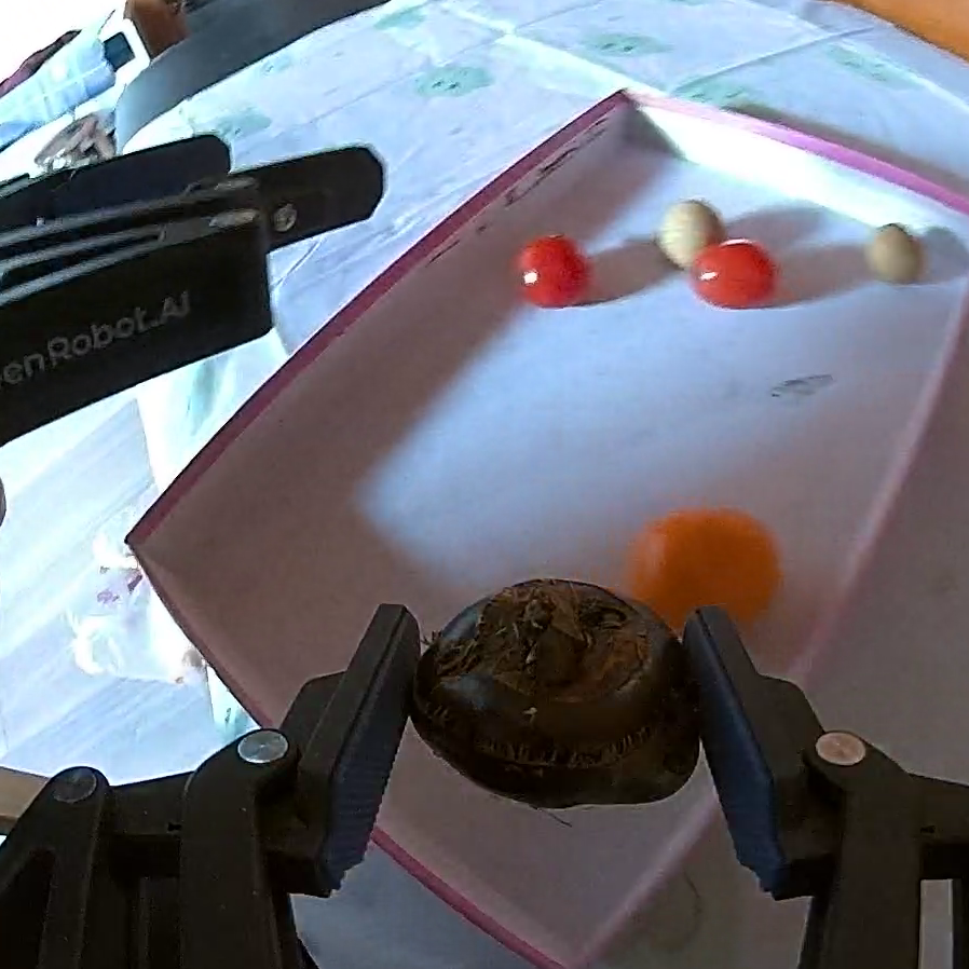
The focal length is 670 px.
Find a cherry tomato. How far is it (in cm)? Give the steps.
Location: (554, 271)
Edge pixels: (518, 271), (589, 271)
Span in the image = 589 - 518 = 71 px
Physical span ≈ 2.6 cm
Distance from the camera = focal length · physical span / span in the image = 670 · 2.6 / 71 = 24.5 cm
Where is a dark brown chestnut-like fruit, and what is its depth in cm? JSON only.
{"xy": [554, 690], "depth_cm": 9.6}
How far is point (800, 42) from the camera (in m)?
0.368
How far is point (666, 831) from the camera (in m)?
0.149
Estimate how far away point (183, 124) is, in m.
0.455
